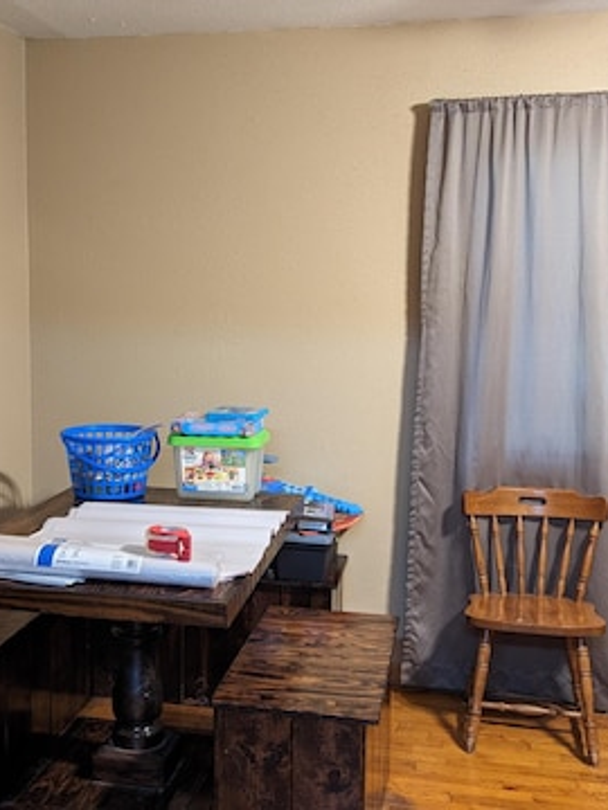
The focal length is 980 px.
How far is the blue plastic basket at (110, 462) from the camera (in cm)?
264.1
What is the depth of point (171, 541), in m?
2.01
